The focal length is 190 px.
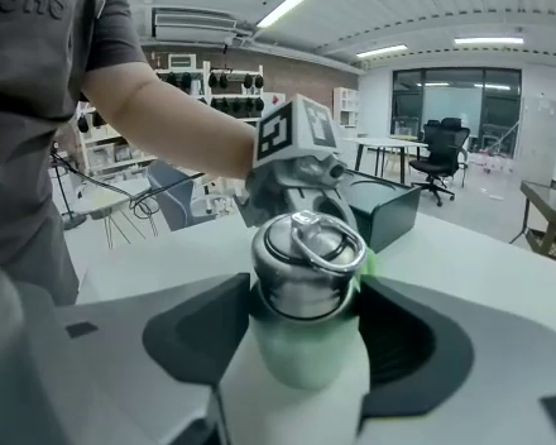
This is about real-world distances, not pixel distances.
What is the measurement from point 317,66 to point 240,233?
5.514 meters

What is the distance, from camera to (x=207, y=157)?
0.720 feet

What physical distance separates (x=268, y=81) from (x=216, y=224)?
442.2cm

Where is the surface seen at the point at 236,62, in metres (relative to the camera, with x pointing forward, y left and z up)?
(3.049, 0.956, 3.191)

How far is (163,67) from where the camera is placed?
7.508ft

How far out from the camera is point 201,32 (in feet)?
7.124

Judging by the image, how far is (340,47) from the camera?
310.1 centimetres

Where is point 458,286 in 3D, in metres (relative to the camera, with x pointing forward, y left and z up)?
(0.187, -0.229, -0.097)

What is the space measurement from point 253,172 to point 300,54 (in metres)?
4.870

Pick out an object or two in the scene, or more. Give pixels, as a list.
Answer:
- drink bottle (301, 295)

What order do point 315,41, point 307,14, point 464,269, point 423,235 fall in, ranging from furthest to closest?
point 315,41
point 307,14
point 423,235
point 464,269

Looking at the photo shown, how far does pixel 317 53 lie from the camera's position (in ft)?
11.865

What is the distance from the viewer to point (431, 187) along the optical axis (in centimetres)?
202.1

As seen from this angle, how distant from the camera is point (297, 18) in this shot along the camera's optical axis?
2.236 metres

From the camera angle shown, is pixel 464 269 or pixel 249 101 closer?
pixel 464 269

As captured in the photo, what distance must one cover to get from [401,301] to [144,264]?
353 millimetres

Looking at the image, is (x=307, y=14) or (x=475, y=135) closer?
(x=307, y=14)

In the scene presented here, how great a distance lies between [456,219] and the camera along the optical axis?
1.566 metres
